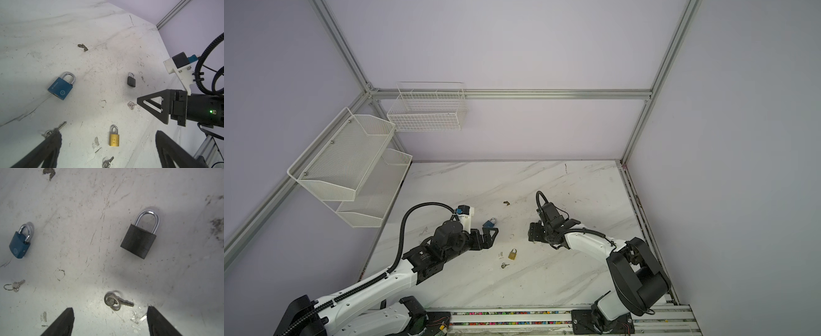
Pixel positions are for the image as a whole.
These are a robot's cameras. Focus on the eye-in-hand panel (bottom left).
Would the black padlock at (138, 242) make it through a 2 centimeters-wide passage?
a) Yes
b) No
b
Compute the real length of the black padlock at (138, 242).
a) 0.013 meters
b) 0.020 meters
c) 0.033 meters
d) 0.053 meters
d
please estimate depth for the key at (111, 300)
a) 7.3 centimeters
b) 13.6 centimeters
b
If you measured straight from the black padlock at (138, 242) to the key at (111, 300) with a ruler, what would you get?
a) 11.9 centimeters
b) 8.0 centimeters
b
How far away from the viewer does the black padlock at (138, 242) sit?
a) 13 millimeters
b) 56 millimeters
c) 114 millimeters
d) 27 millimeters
c
